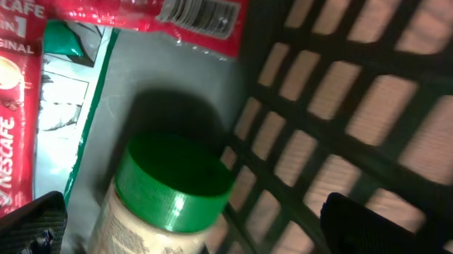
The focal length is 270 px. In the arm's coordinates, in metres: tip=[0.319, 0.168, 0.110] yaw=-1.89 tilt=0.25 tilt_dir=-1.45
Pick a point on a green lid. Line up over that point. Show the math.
Green lid: at (174, 180)
Going straight down, the gripper lands at: (157, 109)
Gap right in the picture ≈ 0.002 m
Gap up in the picture ≈ -0.023 m
Picture right, in the arm's axes = (cos(yaw), sin(yaw)) = (cos(-1.89), sin(-1.89)) = (-0.314, -0.949)
Picture up, in the arm's axes = (-sin(yaw), cos(yaw)) = (0.949, -0.314)
Move = gap right × picture right + gap up × picture up = 0.002 × (-0.314, -0.949) + (-0.023) × (0.949, -0.314) = (-0.022, 0.005) m
Target = tip + move = (0.319, 0.168) + (-0.022, 0.005) = (0.297, 0.173) m
Length of the move = √((-0.022)² + 0.005²) = 0.023 m
Lined up to begin with (within 0.02 m)? 0.023 ≥ 0.02, so no
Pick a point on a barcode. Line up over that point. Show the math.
Barcode: at (198, 11)
Going straight down, the gripper lands at: (157, 109)
Gap right in the picture ≈ 0.023 m
Gap up in the picture ≈ 0.065 m
Picture right, in the arm's axes = (cos(yaw), sin(yaw)) = (cos(-1.89), sin(-1.89)) = (-0.314, -0.949)
Picture up, in the arm's axes = (-sin(yaw), cos(yaw)) = (0.949, -0.314)
Move = gap right × picture right + gap up × picture up = 0.023 × (-0.314, -0.949) + 0.065 × (0.949, -0.314) = (0.054, -0.042) m
Target = tip + move = (0.319, 0.168) + (0.054, -0.042) = (0.373, 0.126) m
Length of the move = √(0.054² + (-0.042)²) = 0.068 m
Lined up to begin with (within 0.02 m)? 0.068 ≥ 0.02, so no
